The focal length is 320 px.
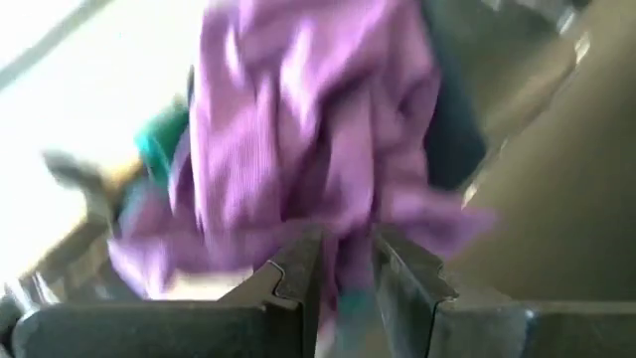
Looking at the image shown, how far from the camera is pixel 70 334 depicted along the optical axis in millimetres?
35

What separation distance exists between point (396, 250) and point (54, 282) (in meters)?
0.268

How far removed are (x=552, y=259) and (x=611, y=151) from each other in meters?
0.097

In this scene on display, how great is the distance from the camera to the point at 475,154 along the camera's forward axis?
0.804 feet

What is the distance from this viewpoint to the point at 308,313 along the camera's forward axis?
61mm

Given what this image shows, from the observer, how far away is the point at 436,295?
0.060 metres

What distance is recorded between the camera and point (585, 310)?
35mm

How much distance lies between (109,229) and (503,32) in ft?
1.158

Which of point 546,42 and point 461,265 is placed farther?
point 546,42

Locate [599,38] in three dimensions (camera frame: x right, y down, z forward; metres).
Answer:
(0.231, -0.118, 0.263)

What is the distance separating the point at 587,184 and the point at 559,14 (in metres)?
0.148

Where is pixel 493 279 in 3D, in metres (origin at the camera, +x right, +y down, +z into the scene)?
(0.121, 0.068, 0.223)

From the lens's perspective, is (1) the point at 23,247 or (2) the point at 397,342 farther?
(1) the point at 23,247

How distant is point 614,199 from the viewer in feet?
0.761

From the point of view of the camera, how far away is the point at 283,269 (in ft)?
0.230

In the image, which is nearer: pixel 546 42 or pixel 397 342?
pixel 397 342

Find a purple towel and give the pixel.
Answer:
(309, 139)

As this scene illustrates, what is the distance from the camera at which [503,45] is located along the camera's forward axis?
10.48 inches
